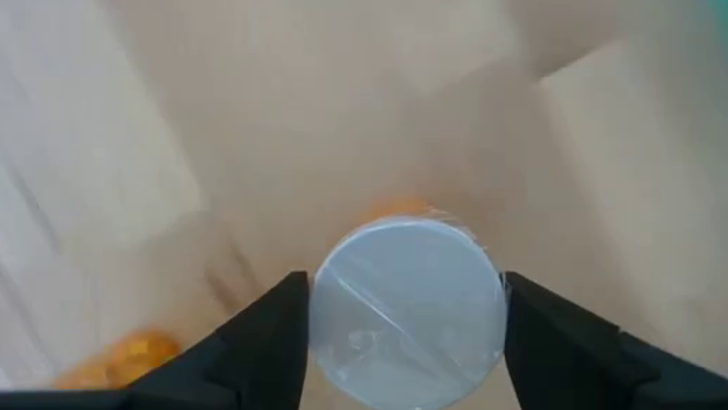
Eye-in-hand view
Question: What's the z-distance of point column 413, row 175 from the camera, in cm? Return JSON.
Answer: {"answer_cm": 17.4}

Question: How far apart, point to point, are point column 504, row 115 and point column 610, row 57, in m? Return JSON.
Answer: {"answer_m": 0.046}

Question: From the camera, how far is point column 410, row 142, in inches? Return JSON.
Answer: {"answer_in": 6.8}

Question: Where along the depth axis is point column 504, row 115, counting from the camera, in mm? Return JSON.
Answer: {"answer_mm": 172}

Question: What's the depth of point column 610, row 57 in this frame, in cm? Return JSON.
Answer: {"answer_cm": 17.1}

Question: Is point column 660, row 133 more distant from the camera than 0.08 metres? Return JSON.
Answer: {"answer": true}

